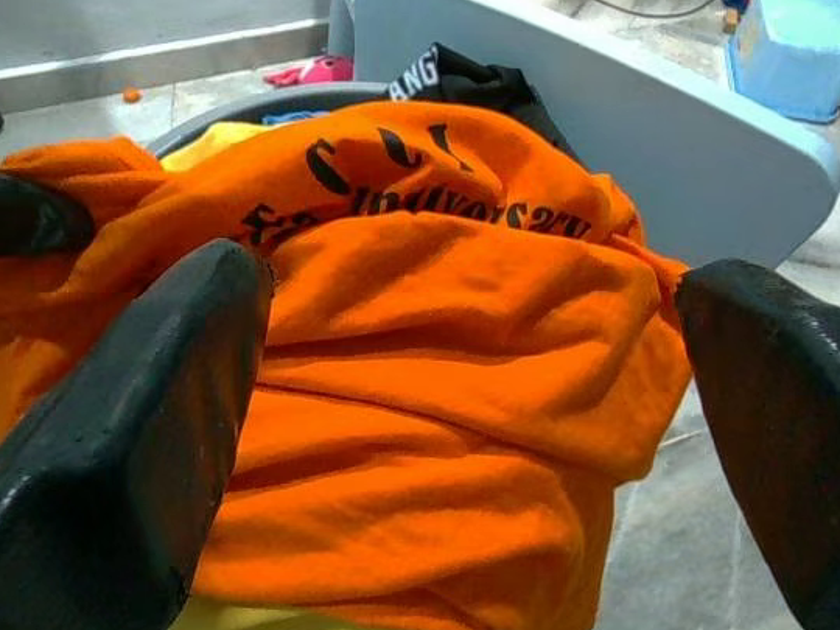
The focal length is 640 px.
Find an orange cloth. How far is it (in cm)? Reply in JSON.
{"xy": [476, 367], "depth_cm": 23.9}
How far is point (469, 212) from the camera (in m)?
0.255
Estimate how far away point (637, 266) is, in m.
0.272
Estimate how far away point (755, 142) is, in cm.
38.6
